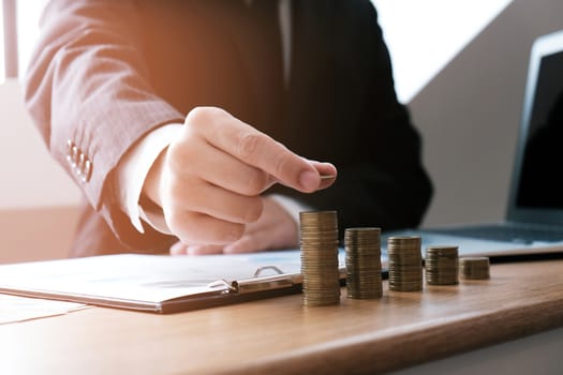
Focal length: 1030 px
I need the actual distance from the clipboard clip seen at column 261, row 281 to the stack of coin seen at column 320, row 257, not the on-screen one. Use centimetres. No need to be exact. Tell me briefly.

About 5 cm apart.

If you measured straight from pixel column 232, row 195 to pixel column 245, row 158 with a ruler, what would you get, in centimetres? No need to be exact. Tell me briefly.

It comes to 5 cm.

Compute the depth of pixel column 364, row 267 in camera coordinates. Use centimetres. No need to be exact. Tell me briefly.

Looks like 64 cm.

What's the range from the camera to the clipboard clip, in centimetres? No need to be exact. Tell me briefly.

That's 65 cm.

Quick one: depth of the stack of coin seen at column 320, row 257, in centimetres? No need to be exact. Tell me briefly.

Depth: 63 cm.

Camera distance of pixel column 352, row 272, in centimetres? No need to be exact. Tell me briefly.

I'd estimate 65 cm.

Camera distance of pixel column 245, row 158, in centimetres? No need to be exact. Tell me briefly.

64 cm or so.

Straight-line distance, pixel column 364, row 267 to pixel column 352, row 272, in centimetres? No need to be exact. Tell me briefly.

Approximately 1 cm.

